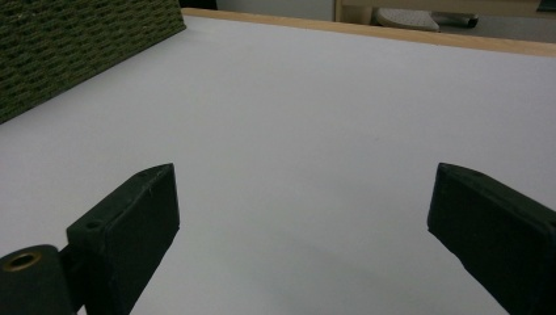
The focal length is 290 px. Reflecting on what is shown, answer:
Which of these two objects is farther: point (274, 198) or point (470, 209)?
point (274, 198)

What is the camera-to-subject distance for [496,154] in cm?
23.2

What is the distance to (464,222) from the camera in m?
0.081

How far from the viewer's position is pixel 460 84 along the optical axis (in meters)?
0.309

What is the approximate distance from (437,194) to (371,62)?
0.315m

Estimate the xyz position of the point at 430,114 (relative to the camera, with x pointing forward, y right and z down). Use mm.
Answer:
(277, 150, -41)

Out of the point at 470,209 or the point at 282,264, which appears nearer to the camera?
the point at 470,209

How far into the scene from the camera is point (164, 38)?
0.500m

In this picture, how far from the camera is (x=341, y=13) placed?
145.0cm

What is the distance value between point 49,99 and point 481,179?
0.478m

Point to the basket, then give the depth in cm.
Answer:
(80, 45), 39.2 cm

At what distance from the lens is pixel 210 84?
1.207ft

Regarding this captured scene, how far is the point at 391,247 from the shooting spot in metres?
0.185

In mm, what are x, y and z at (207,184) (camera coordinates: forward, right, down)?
(242, -59, 23)

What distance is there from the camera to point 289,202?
219 mm

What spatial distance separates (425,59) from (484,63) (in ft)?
0.210

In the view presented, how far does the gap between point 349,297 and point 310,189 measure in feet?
0.277

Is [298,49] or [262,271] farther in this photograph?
[298,49]
